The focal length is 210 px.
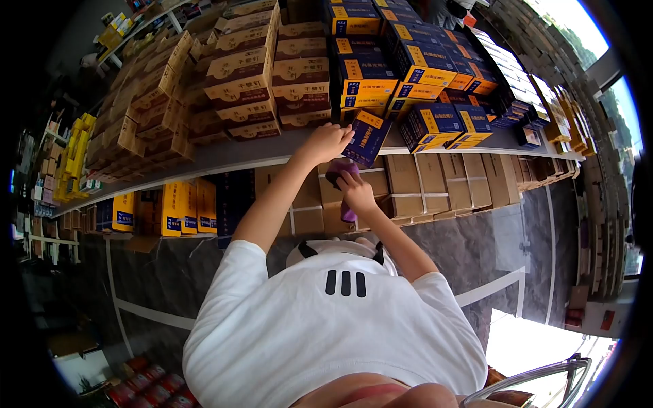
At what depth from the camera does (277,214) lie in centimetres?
40.3

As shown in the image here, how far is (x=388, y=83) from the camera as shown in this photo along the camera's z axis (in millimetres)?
412

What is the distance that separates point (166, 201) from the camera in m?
0.858

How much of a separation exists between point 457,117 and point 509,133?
47.4cm

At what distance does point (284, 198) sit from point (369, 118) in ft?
0.983

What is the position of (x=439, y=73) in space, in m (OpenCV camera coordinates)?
(0.245, -0.292, 0.356)

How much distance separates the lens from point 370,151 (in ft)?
1.602

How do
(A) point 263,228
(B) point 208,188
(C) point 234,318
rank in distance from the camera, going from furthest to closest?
(B) point 208,188 > (A) point 263,228 > (C) point 234,318

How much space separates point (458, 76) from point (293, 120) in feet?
1.711

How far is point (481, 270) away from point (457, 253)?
1.461 ft

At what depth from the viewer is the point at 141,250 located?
857 millimetres

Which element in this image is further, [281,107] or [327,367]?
[281,107]

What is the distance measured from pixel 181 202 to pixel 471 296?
8.249ft

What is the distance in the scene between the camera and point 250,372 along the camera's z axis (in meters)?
0.152

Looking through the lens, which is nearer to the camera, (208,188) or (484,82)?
(484,82)

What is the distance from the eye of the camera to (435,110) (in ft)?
1.475

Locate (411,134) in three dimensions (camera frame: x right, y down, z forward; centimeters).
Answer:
(21.8, -18.5, 51.2)

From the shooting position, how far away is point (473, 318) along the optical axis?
1.525m

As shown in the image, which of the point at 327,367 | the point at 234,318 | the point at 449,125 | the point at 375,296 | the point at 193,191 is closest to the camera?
the point at 327,367

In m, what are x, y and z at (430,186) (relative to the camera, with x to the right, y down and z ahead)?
(0.431, -0.070, 0.827)

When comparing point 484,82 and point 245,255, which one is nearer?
point 245,255

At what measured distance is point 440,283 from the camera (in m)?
0.361

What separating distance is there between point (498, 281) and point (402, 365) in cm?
233.7
